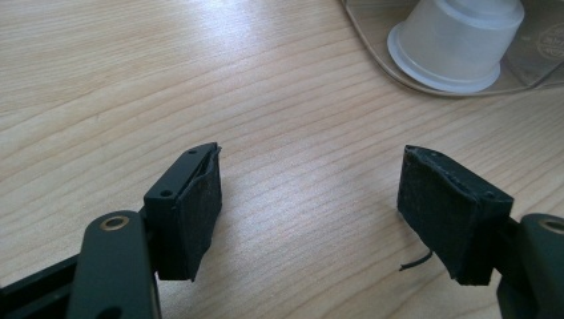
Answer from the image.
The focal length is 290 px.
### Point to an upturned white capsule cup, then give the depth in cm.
(456, 40), 12.3cm

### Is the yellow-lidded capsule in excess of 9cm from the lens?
No yellow-lidded capsule in view, so I can't say.

